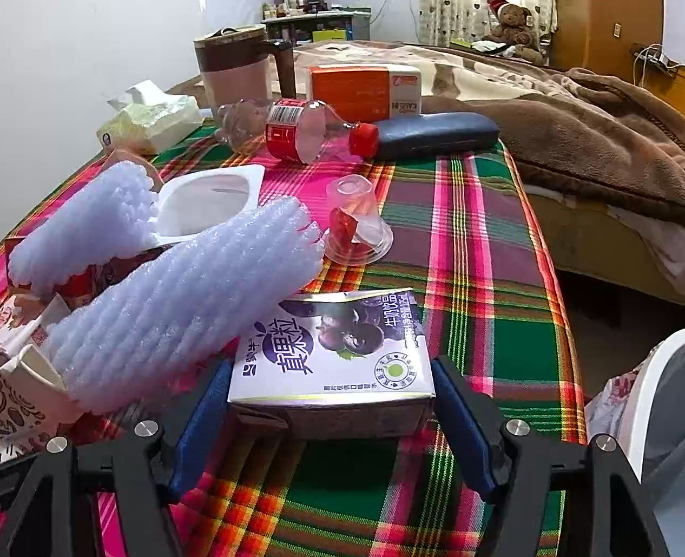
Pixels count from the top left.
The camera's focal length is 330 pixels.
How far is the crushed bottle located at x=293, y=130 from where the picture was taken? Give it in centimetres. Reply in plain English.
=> From where the picture was taken, the crushed bottle located at x=293, y=130 is about 25.6cm away.
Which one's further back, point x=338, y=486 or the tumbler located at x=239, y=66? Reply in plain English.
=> For point x=338, y=486 versus the tumbler located at x=239, y=66, the deeper object is the tumbler located at x=239, y=66.
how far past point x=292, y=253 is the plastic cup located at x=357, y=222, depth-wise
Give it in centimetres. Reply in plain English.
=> The additional distance from the camera to the plastic cup located at x=357, y=222, beyond point x=292, y=253, is 7.5cm.
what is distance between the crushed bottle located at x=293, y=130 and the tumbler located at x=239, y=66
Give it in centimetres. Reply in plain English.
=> The crushed bottle located at x=293, y=130 and the tumbler located at x=239, y=66 sit about 13.0cm from each other.
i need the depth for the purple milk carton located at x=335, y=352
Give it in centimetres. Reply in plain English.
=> The purple milk carton located at x=335, y=352 lies at roughly 11.2cm from the camera.
